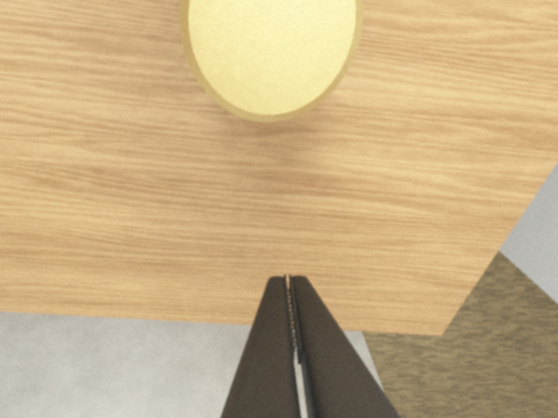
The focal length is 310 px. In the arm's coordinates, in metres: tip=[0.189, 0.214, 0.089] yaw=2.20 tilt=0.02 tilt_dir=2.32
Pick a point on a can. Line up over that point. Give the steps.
Can: at (270, 16)
Spot straight below the gripper: (265, 146)
Offset right in the picture ≈ -0.003 m
Offset up in the picture ≈ 0.088 m
Picture right, in the arm's axes = (cos(yaw), sin(yaw)) = (cos(2.20), sin(2.20)) = (-0.589, 0.808)
Picture up, in the arm's axes = (-sin(yaw), cos(yaw)) = (-0.808, -0.589)
Move = offset right * picture right + offset up * picture up = -0.003 * (-0.589, 0.808) + 0.088 * (-0.808, -0.589) = (-0.069, -0.054) m
Target = tip + move = (0.189, 0.214) + (-0.069, -0.054) = (0.120, 0.160) m
Length of the move = sqrt((-0.069)^2 + (-0.054)^2) = 0.088 m
Lined up before moving (within 0.02 m)? 0.088 >= 0.02, so no
